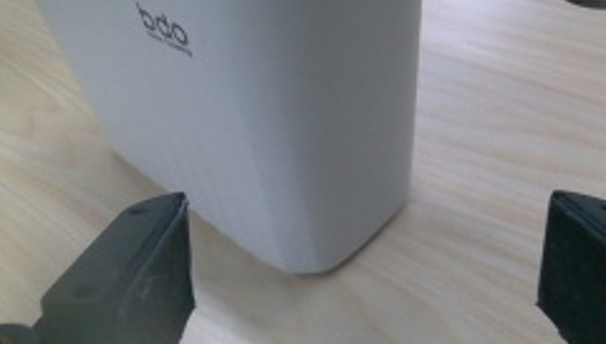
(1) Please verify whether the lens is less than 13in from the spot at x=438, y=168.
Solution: Yes
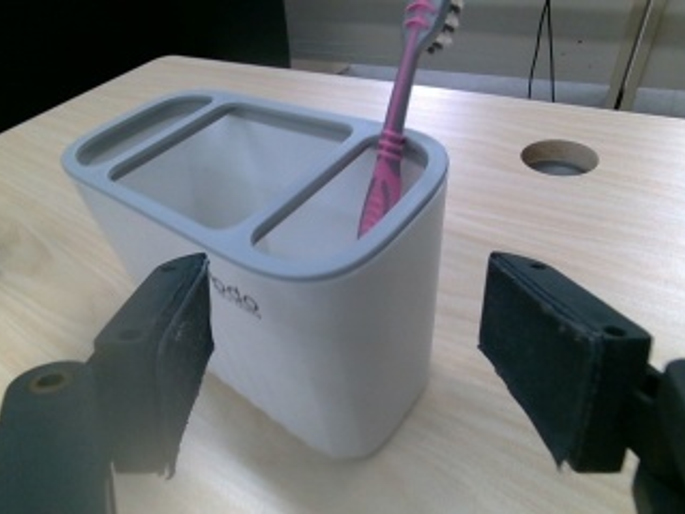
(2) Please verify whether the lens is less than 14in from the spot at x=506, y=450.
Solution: Yes
